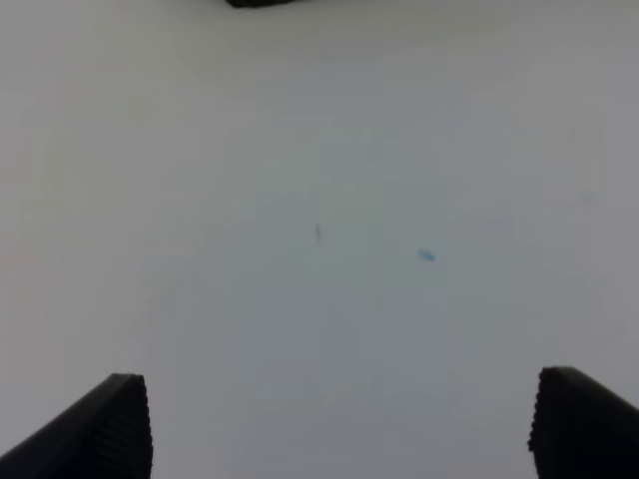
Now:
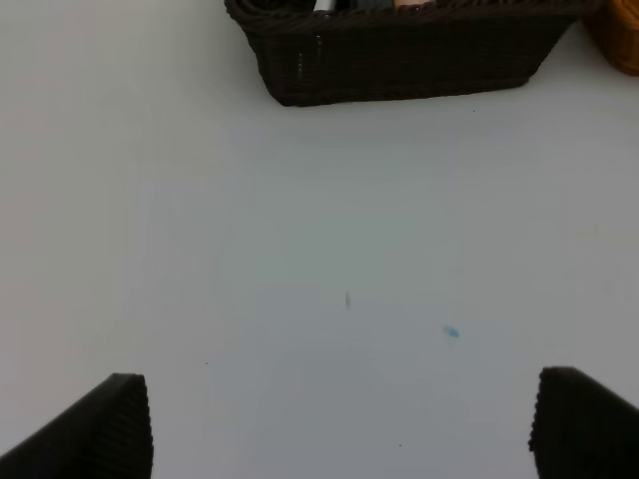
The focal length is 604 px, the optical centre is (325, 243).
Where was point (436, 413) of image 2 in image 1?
[409, 338]
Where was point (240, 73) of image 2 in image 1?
out of view
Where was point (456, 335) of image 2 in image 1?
[428, 256]
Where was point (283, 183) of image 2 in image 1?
[233, 96]
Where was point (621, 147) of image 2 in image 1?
[598, 38]
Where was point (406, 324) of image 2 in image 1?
[376, 247]
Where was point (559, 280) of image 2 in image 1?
[534, 190]
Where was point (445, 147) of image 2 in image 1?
[411, 46]
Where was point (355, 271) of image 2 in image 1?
[319, 193]
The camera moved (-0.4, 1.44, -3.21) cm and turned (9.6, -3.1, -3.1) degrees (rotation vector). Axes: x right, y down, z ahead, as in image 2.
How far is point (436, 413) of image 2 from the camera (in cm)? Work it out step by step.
In image 1: (409, 338)
Lens distortion: small
Corrected for the turn = (409, 338) rotated by (-9.6, 3.1, 3.1) degrees = (439, 453)
Disparity in y = 453 − 413 = 40 px
Pixels from centre = 453 − 243 = 210 px
Depth = (focal length × move down − pixels from centre × move ahead) / disparity = (604 × 1.44 − 210 × (-3.21)) / 40 = (869.76 − (-674.1)) / 40 = 1543.86 / 40 = 38.6 cm
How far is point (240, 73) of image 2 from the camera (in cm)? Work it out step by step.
In image 1: out of view, so can't triangulate
Depth ≈ 55.7 cm
